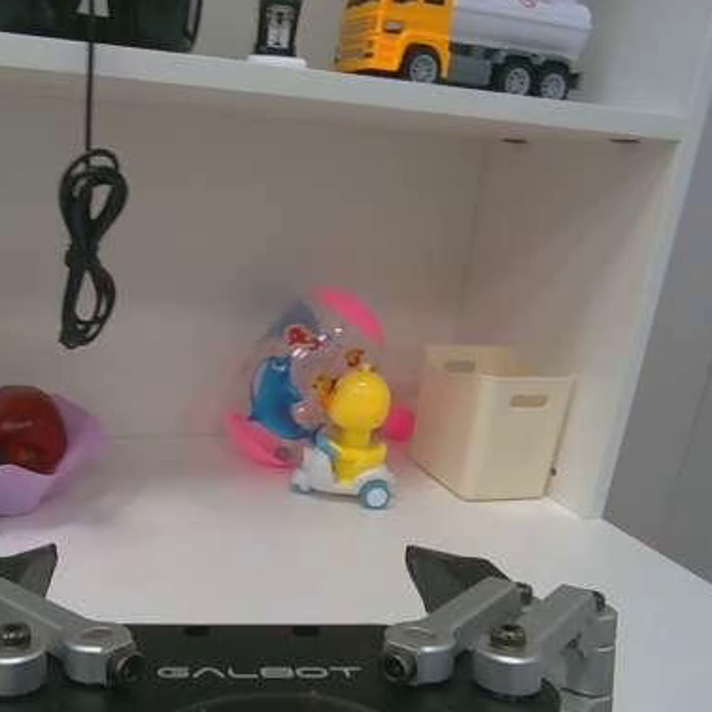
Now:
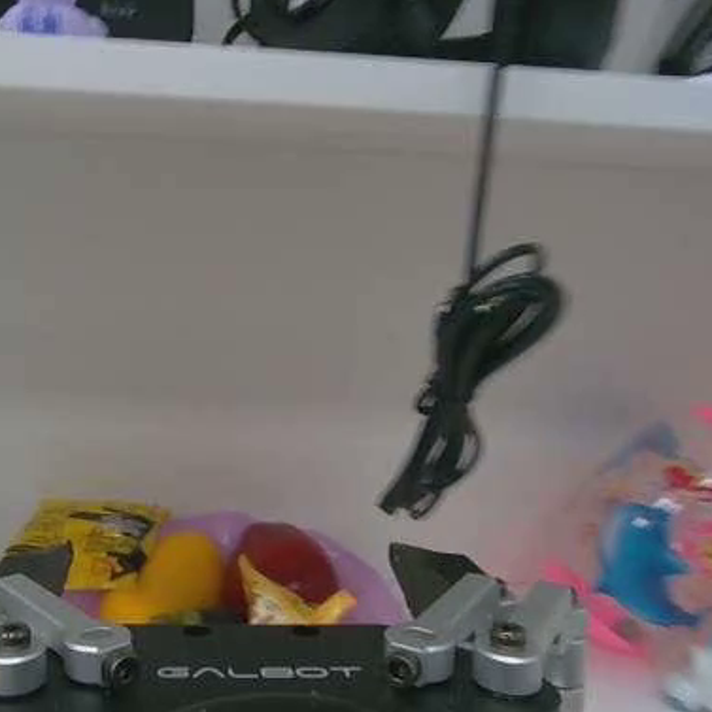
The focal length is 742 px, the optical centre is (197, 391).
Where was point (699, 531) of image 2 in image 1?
[309, 371]
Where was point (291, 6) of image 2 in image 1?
out of view
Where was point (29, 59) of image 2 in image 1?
out of view
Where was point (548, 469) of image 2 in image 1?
[234, 345]
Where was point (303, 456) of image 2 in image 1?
[45, 339]
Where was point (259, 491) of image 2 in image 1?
[13, 369]
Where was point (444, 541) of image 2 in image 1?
[161, 403]
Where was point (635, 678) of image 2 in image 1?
[277, 479]
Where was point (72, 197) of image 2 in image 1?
out of view
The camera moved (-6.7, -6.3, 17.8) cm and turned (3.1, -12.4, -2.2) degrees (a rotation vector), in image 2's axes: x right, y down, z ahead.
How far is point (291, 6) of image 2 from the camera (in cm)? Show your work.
Same point in image 1: out of view, so can't triangulate
Depth by eye ~ 30.8 cm
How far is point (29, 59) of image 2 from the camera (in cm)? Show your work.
Same point in image 1: out of view, so can't triangulate
Depth by eye ~ 26.9 cm
